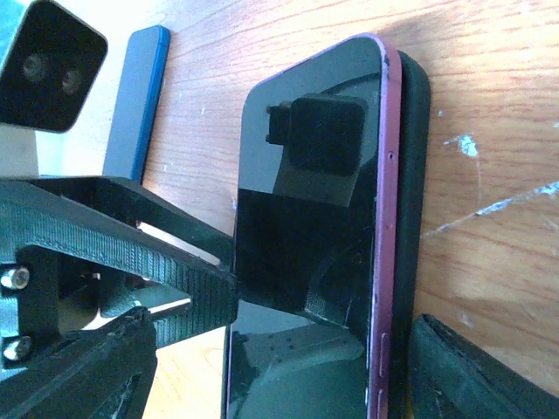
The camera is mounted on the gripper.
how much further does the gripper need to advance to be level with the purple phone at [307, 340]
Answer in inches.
Approx. 0.3 inches
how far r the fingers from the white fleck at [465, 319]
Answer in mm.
Approx. 48 millimeters
